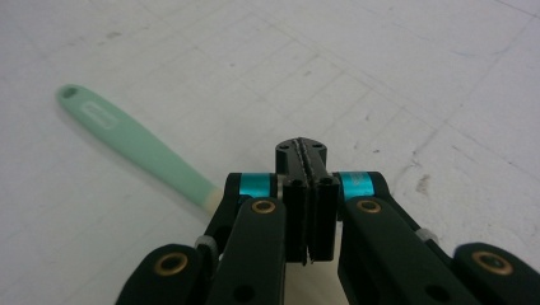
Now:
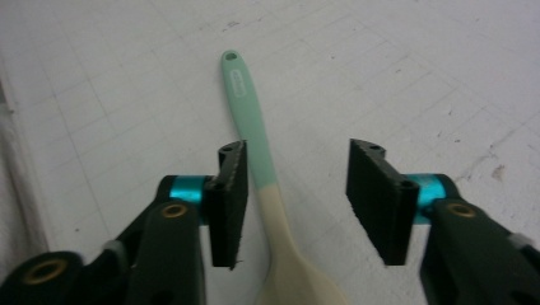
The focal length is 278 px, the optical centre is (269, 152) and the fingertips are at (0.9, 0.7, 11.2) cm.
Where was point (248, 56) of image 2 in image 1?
[129, 74]
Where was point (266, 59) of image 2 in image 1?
[152, 74]
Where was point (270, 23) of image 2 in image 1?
[159, 30]
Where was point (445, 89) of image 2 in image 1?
[360, 90]
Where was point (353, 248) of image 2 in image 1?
out of view
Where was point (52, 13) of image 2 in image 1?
out of view
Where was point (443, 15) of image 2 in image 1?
[356, 6]
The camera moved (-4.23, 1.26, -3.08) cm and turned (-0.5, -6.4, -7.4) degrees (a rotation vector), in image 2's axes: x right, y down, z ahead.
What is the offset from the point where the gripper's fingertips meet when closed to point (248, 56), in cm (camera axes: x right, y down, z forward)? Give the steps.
Same point in image 1: (129, 74)
Lens distortion: small
Corrected for the turn = (129, 74) rotated by (0.5, 6.4, 7.4) degrees = (176, 60)
Disparity in x = 176 - 248 = -72 px
Pixels from centre = 176 - 269 = -93 px
Depth = (focal length * move right - pixels from centre * move ahead) / disparity = (278 * (-4.23) - (-93) * (-3.08)) / (-72) = (-1175.94 - 286.44) / (-72) = -1462.38 / (-72) = 20.3 cm
Right of the camera = (x - centre x) * depth / focal length = (248 - 269) * 20.3 / 278 = -1.5 cm
Down from the camera = (y - centre y) * depth / focal length = (56 - 152) * 20.3 / 278 = -7.0 cm
From the fingertips = (right, down, depth) - fingertips = (-1.5, -7.0, 20.3) - (0.9, 0.7, 11.2) = (-2.4, -7.7, 9.1) cm
Between the fingers? no
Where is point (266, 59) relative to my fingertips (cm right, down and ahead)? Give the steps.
Same point in image 1: (152, 74)
Lens distortion: small
Corrected for the turn = (152, 74) rotated by (0.5, 6.4, 7.4) degrees = (197, 62)
Disparity in x = 197 - 266 = -69 px
Pixels from centre = 197 - 269 = -72 px
Depth = (focal length * move right - pixels from centre * move ahead) / disparity = (278 * (-4.23) - (-72) * (-3.08)) / (-69) = (-1175.94 - 221.76) / (-69) = -1397.7 / (-69) = 20.3 cm
Right of the camera = (x - centre x) * depth / focal length = (266 - 269) * 20.3 / 278 = -0.2 cm
Down from the camera = (y - centre y) * depth / focal length = (59 - 152) * 20.3 / 278 = -6.8 cm
From the fingertips = (right, down, depth) - fingertips = (-0.2, -6.8, 20.3) - (0.9, 0.7, 11.2) = (-1.1, -7.5, 9.1) cm
Between the fingers? no
